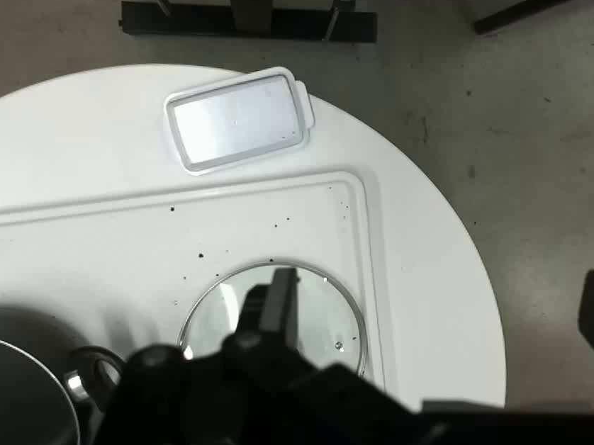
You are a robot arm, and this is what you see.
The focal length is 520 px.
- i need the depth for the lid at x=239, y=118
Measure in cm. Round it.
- Approx. 63 centimeters
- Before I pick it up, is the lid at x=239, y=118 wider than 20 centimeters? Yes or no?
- No
